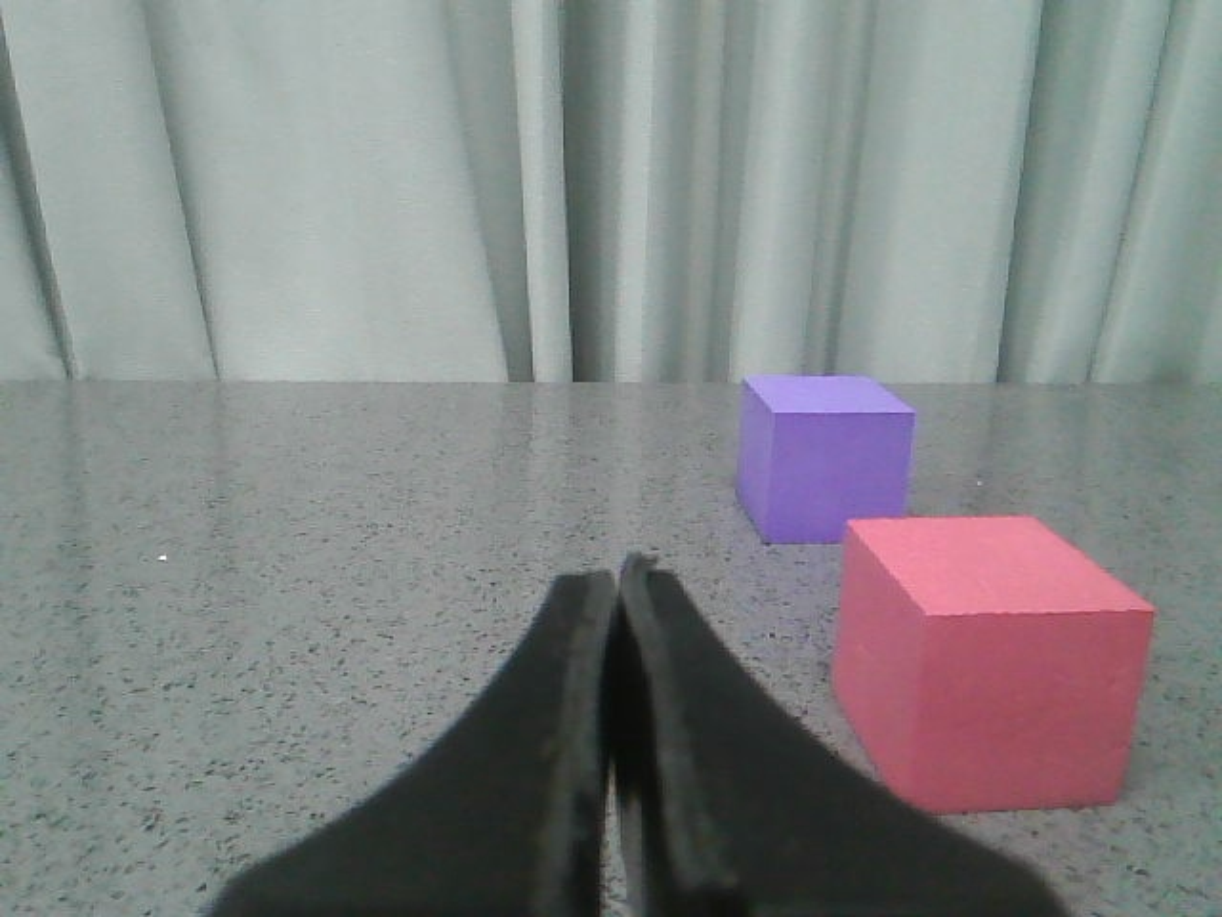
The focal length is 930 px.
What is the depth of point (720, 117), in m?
0.65
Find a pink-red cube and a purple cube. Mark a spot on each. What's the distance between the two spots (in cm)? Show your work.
Pink-red cube: at (993, 658), depth ~ 23.5 cm
Purple cube: at (823, 455), depth ~ 39.7 cm
Gap in the image plane ~ 4.4 cm
Depth gap = 39.7 - 23.5 = 16.2 cm
Straight-line distance = sqrt(gap in the image plane**2 + depth gap**2) = sqrt(4.4**2 + 16.2**2) = 16.8 cm
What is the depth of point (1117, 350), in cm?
68.6
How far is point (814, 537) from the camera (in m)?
0.41
